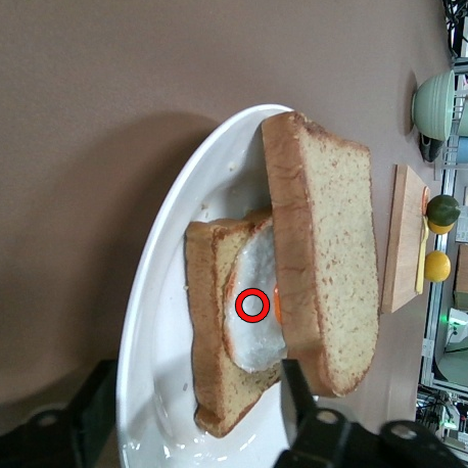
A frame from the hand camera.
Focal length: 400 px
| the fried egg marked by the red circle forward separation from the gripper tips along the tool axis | 3.5 centimetres. |
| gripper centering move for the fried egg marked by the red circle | Right 2.4 centimetres, up 2.1 centimetres. |
